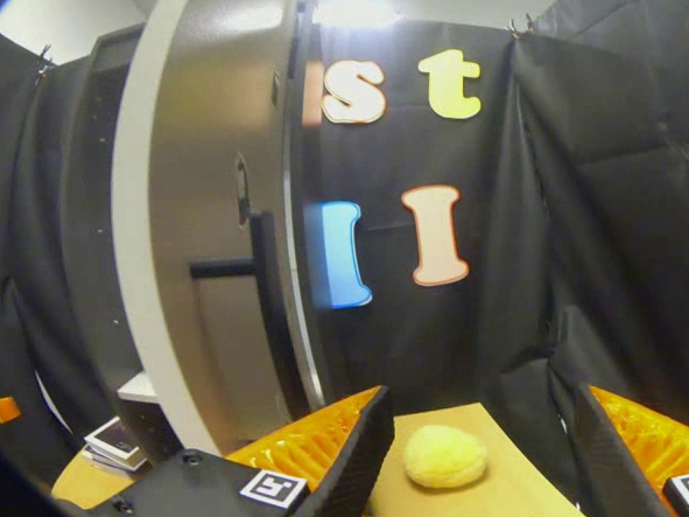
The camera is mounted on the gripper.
- depth check: point (448, 279) beyond point (674, 232)?
[A] No
[B] Yes
- [B] Yes
- depth check: point (658, 262) beyond point (543, 165)?
[A] No
[B] Yes
- [A] No
- depth check: point (583, 105) beyond point (490, 46)?
[A] Yes
[B] No
- [B] No
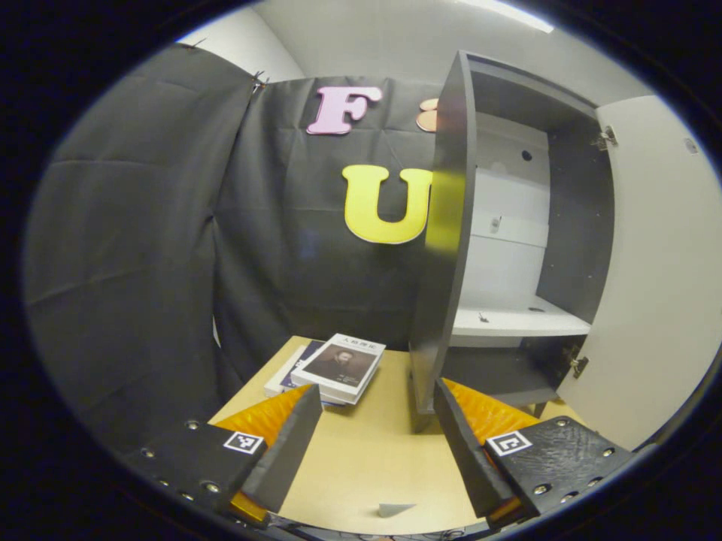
- depth check: point (527, 250) beyond point (441, 324)?
[A] No
[B] Yes
- [B] Yes
- depth check: point (514, 284) beyond point (336, 332)?
[A] Yes
[B] No
- [B] No
- depth check: point (310, 305) beyond point (511, 289)?
[A] Yes
[B] No
- [A] Yes
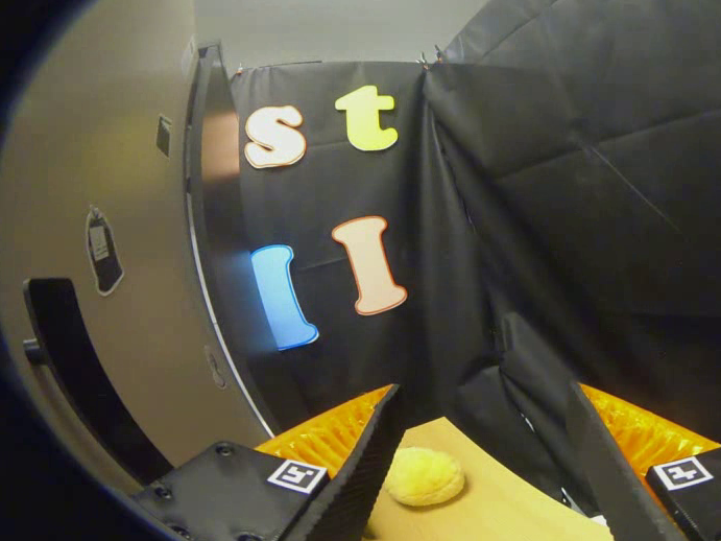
- depth check: point (226, 349) beyond point (462, 450)?
[A] No
[B] Yes
- [A] No
- depth check: point (702, 383) beyond point (445, 319)?
[A] No
[B] Yes
- [A] No
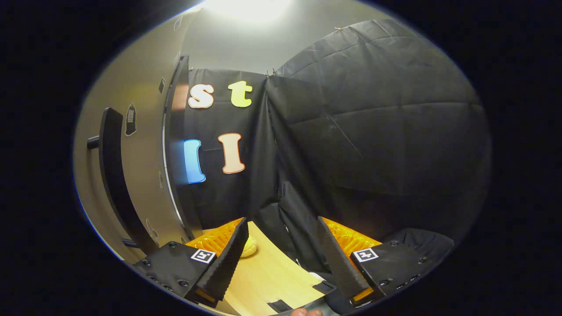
- depth check: point (273, 177) beyond point (372, 155)?
[A] No
[B] Yes
- [B] Yes
- depth check: point (251, 233) beyond point (382, 212)?
[A] No
[B] Yes
- [B] Yes
